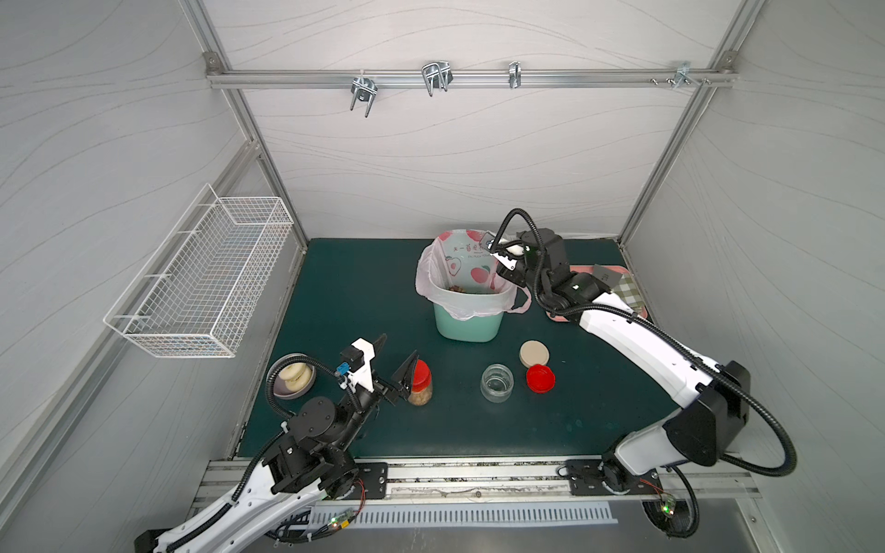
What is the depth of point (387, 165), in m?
1.05
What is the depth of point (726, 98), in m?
0.83
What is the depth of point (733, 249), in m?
0.80
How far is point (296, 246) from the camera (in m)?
1.23
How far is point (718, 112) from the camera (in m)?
0.86
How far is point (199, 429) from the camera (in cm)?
74.1
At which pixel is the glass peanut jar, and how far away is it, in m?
(497, 380), 0.904 m
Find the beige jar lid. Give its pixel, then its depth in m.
(533, 352), 0.942 m
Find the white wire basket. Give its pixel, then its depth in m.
(206, 288), 0.702 m
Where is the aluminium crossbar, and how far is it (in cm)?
(648, 78), 81.3 cm
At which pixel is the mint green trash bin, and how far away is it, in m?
(486, 327), 0.933 m
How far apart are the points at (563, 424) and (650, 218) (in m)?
0.74
